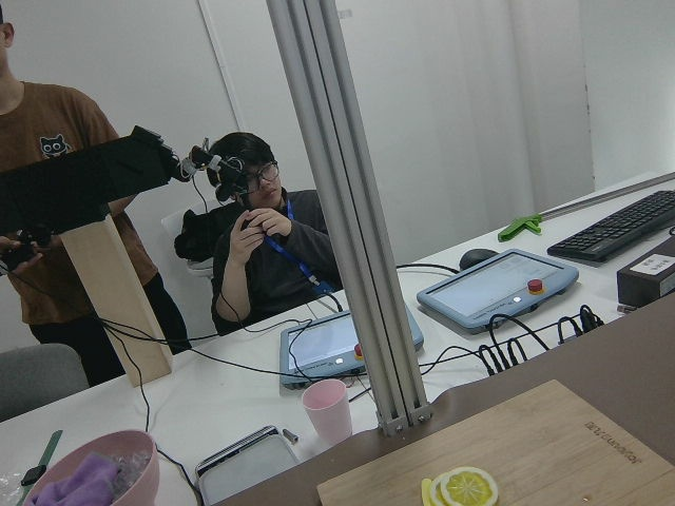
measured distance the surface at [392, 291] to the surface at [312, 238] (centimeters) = 88.3
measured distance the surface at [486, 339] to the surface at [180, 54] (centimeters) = 188.6
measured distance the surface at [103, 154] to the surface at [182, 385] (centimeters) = 52.5
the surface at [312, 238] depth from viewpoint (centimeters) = 143.9
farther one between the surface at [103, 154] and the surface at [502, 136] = surface at [502, 136]
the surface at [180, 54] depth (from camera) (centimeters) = 216.7
